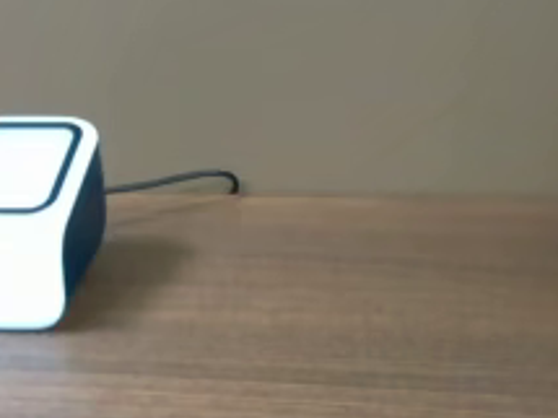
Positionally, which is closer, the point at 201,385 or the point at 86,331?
the point at 201,385

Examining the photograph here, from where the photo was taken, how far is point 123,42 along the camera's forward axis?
2.018 ft

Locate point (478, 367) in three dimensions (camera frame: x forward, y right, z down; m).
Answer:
(0.435, 0.106, 0.083)

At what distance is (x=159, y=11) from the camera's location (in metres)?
0.600

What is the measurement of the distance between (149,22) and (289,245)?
188 millimetres

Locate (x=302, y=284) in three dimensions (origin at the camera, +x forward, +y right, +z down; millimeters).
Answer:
(523, 16, 47)

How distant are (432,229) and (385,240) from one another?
3.6 cm

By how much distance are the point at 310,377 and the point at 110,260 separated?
0.623ft

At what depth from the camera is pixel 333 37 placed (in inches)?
23.27

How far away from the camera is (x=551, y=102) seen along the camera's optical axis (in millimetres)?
590

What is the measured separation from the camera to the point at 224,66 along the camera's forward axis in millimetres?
612

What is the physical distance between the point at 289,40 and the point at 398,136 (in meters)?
0.106

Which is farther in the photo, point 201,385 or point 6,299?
point 6,299

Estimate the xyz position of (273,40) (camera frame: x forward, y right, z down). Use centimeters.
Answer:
(59.8, -0.2, -11.9)

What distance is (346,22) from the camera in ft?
1.919

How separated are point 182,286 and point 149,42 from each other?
19.0cm

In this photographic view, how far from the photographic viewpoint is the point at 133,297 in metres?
0.521

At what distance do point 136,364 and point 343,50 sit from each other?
269mm

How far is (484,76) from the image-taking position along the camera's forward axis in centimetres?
58.8

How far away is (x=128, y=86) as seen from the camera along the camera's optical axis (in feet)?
2.063
